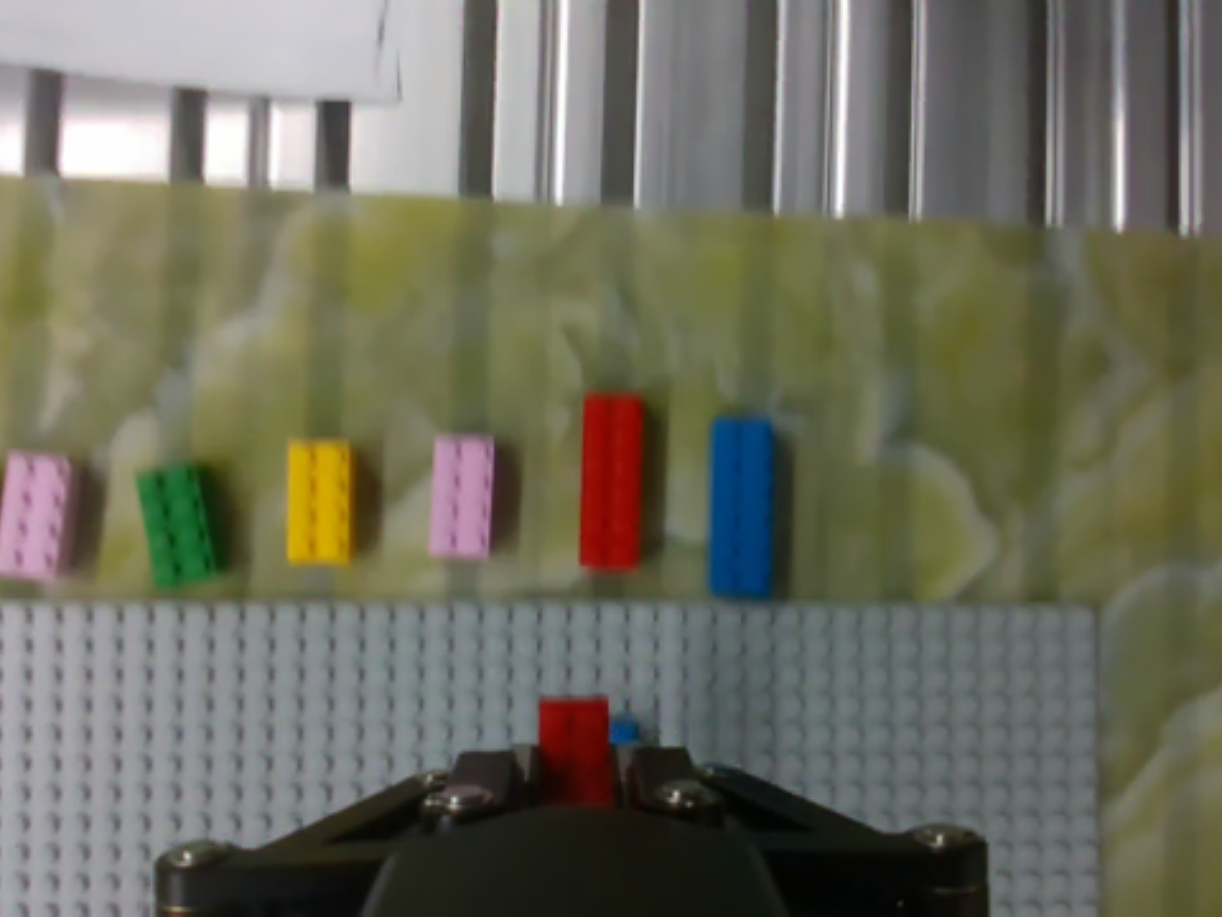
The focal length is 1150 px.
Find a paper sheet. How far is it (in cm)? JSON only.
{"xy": [301, 49], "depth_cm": 31.2}
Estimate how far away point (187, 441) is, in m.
0.306
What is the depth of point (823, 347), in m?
0.314
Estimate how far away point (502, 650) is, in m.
0.303
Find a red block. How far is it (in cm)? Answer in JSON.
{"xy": [614, 411], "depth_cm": 30.0}
